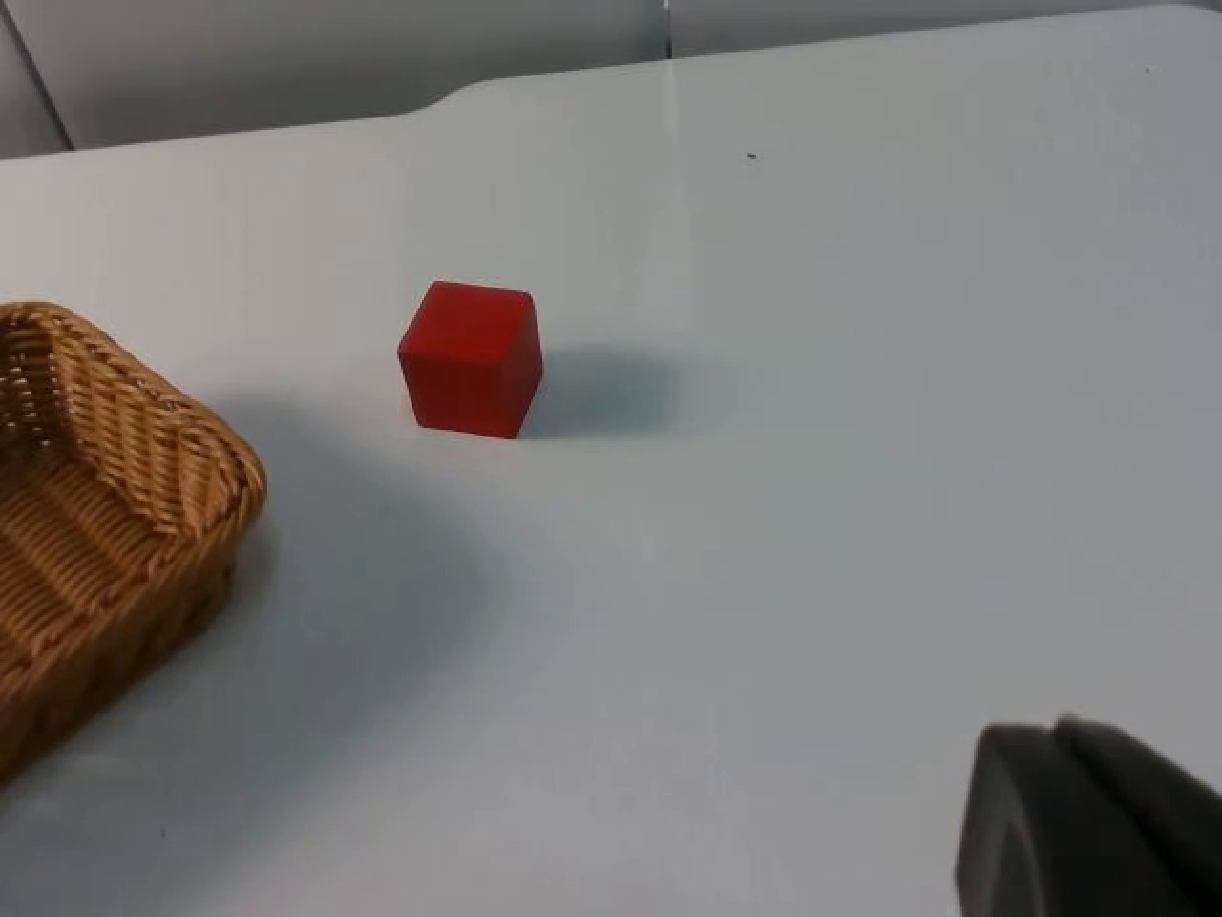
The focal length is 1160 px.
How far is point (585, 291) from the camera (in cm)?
60.2
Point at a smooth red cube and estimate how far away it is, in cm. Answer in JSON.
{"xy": [468, 348], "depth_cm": 50.3}
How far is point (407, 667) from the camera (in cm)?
45.9
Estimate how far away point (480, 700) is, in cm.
44.7
